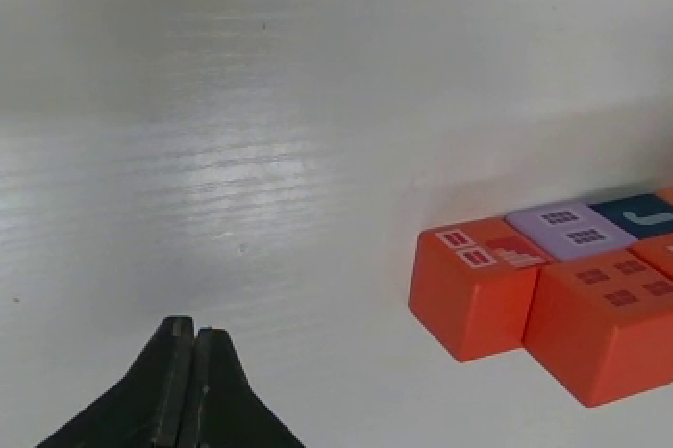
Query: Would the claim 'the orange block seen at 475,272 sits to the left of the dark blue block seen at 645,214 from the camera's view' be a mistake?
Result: no
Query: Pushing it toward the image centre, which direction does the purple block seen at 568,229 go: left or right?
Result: left
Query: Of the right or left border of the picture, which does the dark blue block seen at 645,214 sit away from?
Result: left
